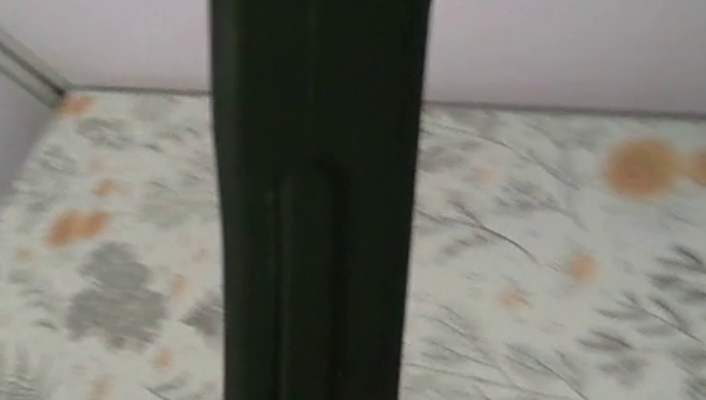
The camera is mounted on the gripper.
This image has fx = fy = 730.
Operator: how far away is the surface at (500,172) from the camera in this shot
A: 24.8 cm
B: 13.5 cm
C: 7.3 cm
D: 45.7 cm
Robot: D
Operator: Does the surface at (666,61) lie beyond 71 cm of the camera?
A: Yes
B: No
Robot: B
Operator: Hey, which is nearer the camera, the surface at (601,338) or the surface at (586,129)?
A: the surface at (601,338)
B: the surface at (586,129)
Robot: A
Operator: How far into the scene is the surface at (110,127), counting from the camera?
A: 70.3 cm
B: 124.4 cm
C: 220.2 cm
Robot: A
